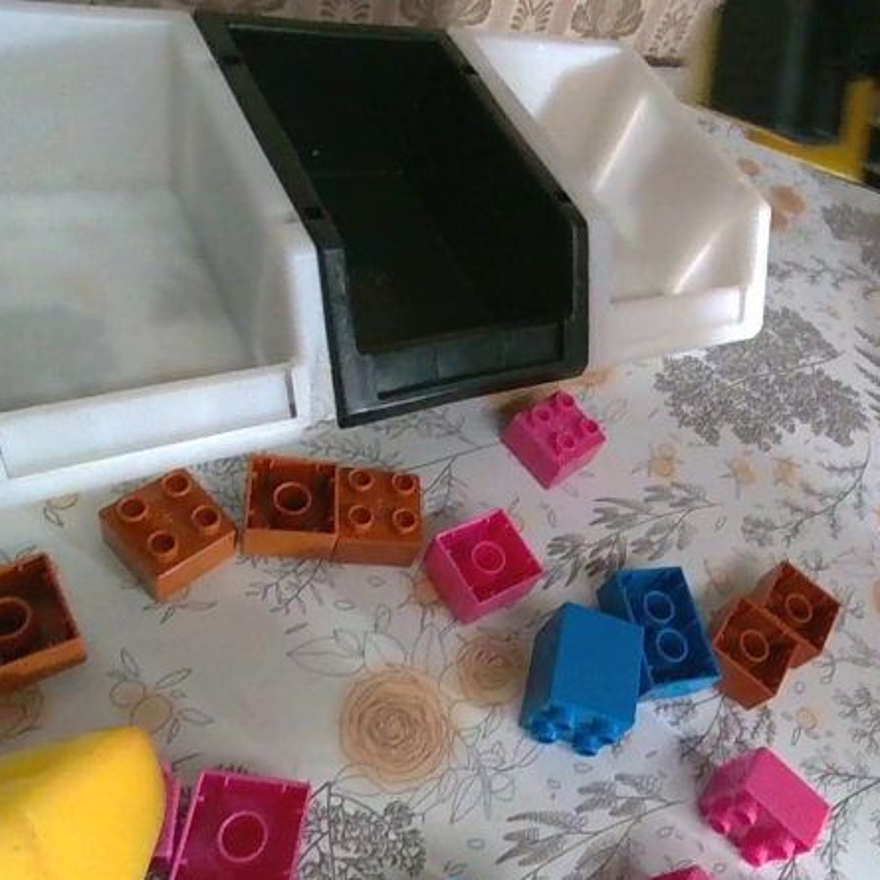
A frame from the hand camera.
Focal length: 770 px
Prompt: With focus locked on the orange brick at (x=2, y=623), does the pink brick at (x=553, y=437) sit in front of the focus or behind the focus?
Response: behind the focus

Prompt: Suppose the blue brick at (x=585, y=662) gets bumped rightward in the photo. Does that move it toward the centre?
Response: no

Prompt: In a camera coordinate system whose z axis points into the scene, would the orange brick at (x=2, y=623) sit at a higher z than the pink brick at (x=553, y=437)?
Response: no

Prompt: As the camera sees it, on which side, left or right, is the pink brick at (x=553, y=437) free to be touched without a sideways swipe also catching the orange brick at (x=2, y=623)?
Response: right

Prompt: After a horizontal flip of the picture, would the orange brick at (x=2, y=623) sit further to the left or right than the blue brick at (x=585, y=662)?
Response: right

